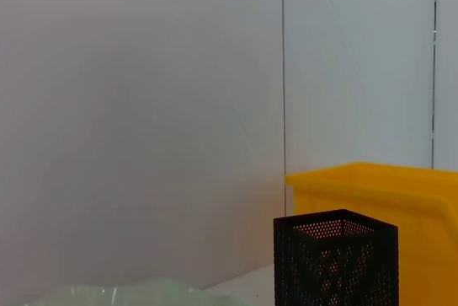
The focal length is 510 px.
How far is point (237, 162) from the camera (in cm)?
59.1
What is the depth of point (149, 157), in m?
0.506
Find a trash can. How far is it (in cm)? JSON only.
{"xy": [418, 237], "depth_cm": 46.0}
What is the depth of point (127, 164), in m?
0.489
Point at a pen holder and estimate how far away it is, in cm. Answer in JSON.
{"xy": [337, 279], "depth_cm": 36.7}
